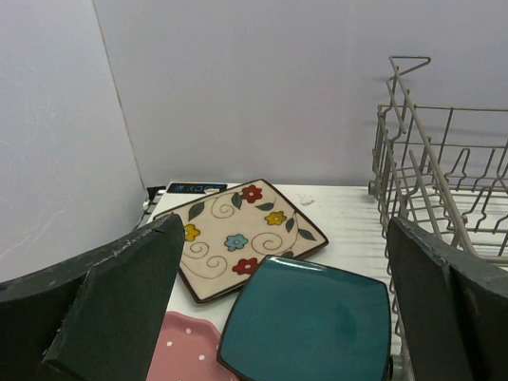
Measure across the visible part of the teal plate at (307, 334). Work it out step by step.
Actual span: about 18.7 cm
Edge pixels: (230, 313), (389, 352)
Span in the image = sqrt((389 - 230)^2 + (352 - 313)^2) = 164 px
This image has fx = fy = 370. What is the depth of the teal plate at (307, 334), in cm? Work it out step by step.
Depth = focal length * actual span / span in the image = 370 * 18.7 / 164 = 42.2 cm
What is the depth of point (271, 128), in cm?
65.7
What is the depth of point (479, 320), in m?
0.072
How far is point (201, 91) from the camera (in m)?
0.618
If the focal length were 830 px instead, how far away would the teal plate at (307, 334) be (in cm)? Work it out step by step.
Depth = focal length * actual span / span in the image = 830 * 18.7 / 164 = 94.6 cm
